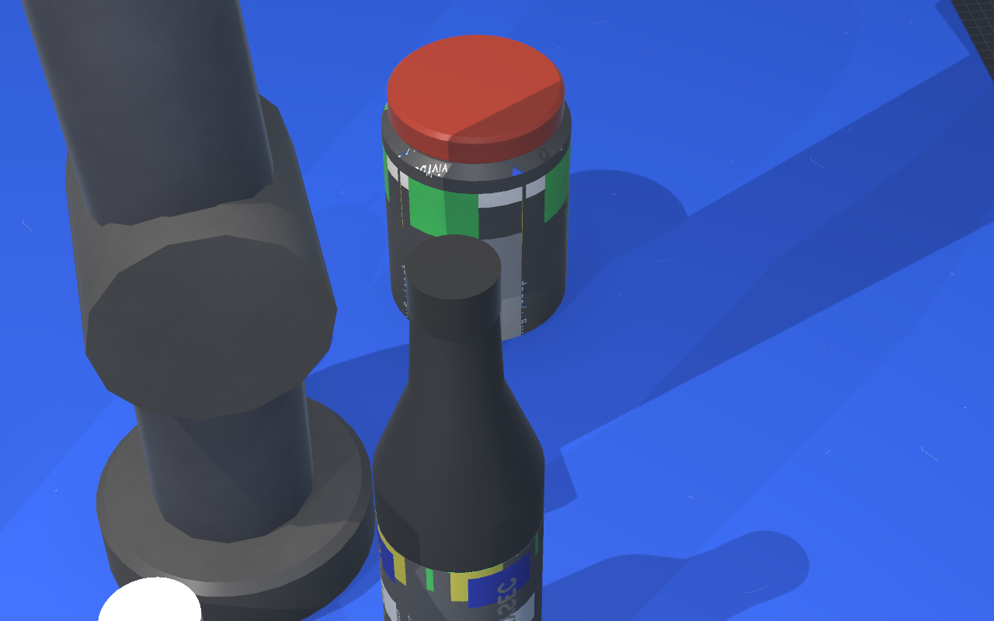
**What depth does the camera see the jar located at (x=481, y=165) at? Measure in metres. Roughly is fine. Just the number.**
0.79

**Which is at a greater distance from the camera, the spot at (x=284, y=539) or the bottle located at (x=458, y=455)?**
spot at (x=284, y=539)

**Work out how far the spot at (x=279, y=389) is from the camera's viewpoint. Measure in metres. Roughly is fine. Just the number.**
0.66

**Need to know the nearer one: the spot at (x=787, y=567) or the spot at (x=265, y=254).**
spot at (x=265, y=254)

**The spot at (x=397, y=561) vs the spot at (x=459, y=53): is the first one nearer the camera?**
yes

